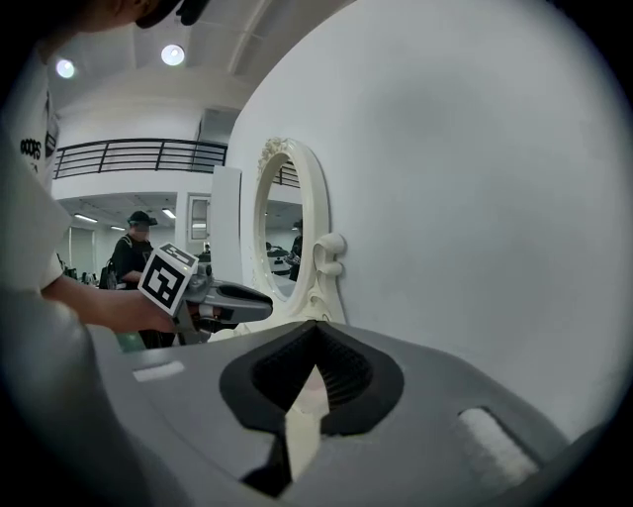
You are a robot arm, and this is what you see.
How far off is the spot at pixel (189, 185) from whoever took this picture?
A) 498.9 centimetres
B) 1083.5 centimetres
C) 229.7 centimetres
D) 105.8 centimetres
C) 229.7 centimetres
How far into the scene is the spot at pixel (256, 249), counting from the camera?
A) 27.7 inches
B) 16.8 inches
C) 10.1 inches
A) 27.7 inches
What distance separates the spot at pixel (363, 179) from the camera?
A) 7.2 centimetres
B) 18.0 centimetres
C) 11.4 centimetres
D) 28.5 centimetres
D) 28.5 centimetres
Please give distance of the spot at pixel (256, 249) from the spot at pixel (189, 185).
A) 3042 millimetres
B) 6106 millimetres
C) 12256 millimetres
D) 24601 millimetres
A) 3042 millimetres
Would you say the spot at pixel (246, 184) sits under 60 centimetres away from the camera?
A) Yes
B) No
B) No
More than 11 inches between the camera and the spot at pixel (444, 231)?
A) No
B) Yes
A) No
